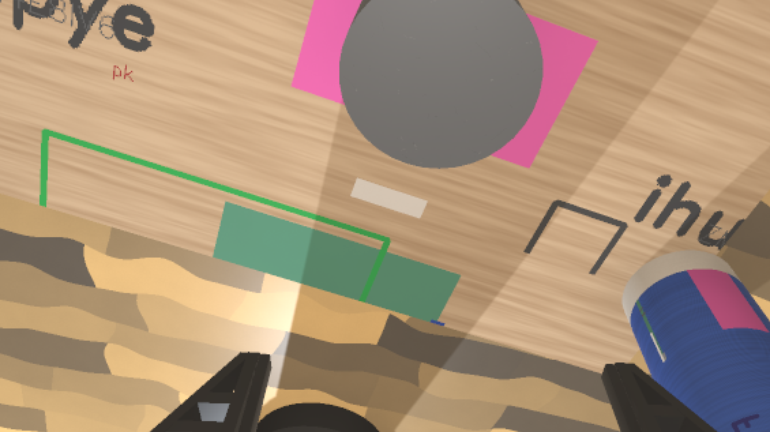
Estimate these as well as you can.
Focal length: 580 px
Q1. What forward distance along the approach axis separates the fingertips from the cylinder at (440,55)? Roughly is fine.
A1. roughly 7cm

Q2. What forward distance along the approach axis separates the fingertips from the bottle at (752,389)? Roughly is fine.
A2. roughly 7cm

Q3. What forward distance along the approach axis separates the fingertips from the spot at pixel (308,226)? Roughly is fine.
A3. roughly 16cm

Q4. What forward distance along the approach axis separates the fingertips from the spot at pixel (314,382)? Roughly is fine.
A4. roughly 16cm

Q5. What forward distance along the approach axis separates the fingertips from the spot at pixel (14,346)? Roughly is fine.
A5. roughly 16cm

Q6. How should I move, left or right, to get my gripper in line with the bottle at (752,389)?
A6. right

